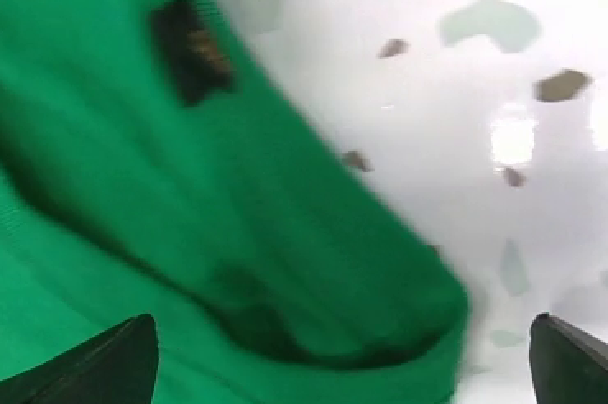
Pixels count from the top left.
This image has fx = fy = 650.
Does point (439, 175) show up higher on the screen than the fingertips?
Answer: Yes.
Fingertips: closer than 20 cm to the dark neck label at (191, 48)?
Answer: Yes.
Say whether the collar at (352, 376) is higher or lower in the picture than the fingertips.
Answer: Lower.
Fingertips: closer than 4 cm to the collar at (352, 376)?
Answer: Yes.
